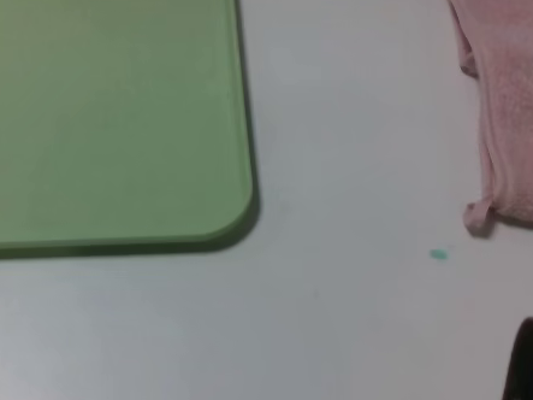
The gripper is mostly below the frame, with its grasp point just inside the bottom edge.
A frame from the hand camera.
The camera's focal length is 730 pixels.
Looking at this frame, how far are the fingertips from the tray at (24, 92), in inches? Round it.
14 in
